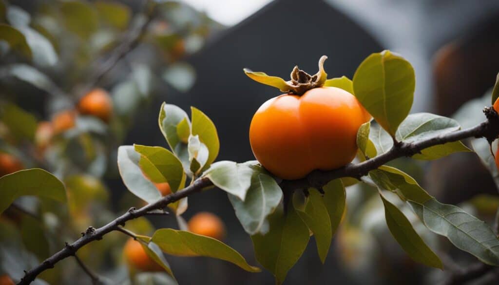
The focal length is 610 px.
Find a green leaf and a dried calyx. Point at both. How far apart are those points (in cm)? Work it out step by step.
Green leaf: at (198, 246), depth: about 40.5 cm
Dried calyx: at (296, 80), depth: about 40.1 cm
Gap in the image plane: about 12.8 cm
Depth gap = 40.5 - 40.1 = 0.4 cm
Straight-line distance = sqrt(gap in the image plane^2 + depth gap^2) = sqrt(12.8^2 + 0.4^2) = 12.8 cm
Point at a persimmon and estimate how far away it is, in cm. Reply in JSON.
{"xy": [307, 127], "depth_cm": 37.1}
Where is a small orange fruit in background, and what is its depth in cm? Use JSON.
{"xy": [207, 225], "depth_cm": 88.4}
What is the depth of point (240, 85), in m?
1.103
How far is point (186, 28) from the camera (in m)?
0.874
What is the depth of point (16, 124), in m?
0.699
